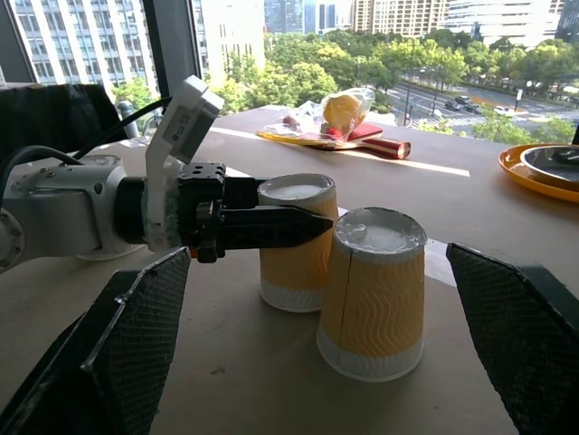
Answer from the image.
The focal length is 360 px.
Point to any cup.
(297, 268)
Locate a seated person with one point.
There isn't a seated person in this view.
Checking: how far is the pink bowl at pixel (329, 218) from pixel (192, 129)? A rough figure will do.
This photo doesn't show any pink bowl.
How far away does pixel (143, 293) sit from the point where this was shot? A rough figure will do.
74 mm
